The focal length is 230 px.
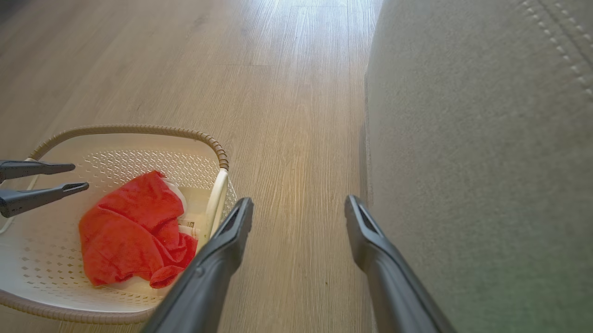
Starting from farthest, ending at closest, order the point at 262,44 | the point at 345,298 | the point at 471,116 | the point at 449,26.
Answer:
the point at 262,44 → the point at 345,298 → the point at 449,26 → the point at 471,116

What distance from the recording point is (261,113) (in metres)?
0.516

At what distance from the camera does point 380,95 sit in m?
0.305

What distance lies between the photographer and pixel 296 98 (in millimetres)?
532

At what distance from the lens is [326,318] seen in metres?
0.326

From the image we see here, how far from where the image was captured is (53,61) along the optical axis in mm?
679

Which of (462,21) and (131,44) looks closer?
(462,21)

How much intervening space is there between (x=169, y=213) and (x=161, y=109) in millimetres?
288

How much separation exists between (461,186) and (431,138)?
5.0 cm

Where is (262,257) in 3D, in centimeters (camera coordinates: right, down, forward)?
(-5.3, 14.8, 36.8)

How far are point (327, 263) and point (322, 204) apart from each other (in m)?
0.098

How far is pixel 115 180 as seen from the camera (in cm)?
37.5

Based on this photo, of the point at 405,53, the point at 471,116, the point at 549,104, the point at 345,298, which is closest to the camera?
the point at 549,104

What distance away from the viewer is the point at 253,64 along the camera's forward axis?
598 millimetres

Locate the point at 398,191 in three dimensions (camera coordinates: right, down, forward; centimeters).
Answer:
(9.9, 2.5, 22.0)

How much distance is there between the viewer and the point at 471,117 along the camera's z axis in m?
0.133

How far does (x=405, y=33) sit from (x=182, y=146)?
0.992 ft

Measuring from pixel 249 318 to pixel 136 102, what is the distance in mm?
548

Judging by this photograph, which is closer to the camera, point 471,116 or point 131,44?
point 471,116

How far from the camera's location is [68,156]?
0.316 m

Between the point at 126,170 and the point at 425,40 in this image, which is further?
the point at 126,170

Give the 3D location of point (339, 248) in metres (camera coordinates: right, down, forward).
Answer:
(0.071, 0.135, 0.372)

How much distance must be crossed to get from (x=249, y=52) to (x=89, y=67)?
0.476m
